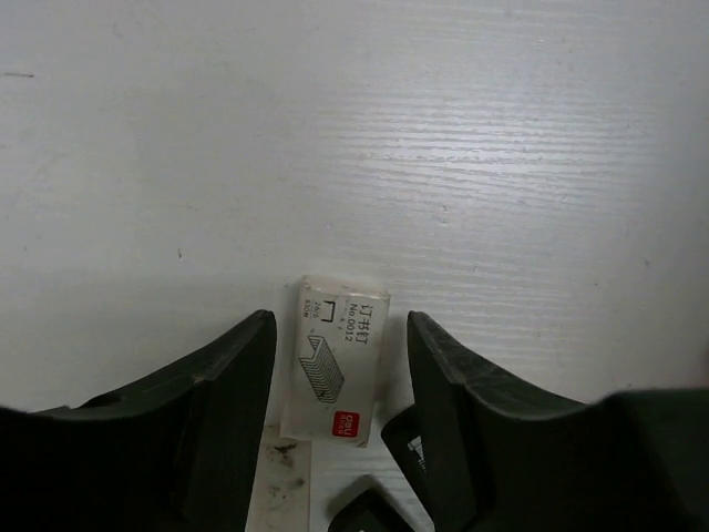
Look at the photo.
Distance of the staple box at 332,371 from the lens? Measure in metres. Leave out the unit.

0.143

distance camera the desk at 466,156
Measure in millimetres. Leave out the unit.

156

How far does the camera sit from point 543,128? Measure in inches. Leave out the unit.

6.2

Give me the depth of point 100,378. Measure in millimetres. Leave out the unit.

155

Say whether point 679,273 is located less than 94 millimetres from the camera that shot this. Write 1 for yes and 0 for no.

0

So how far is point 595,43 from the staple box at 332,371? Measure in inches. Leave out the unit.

5.9

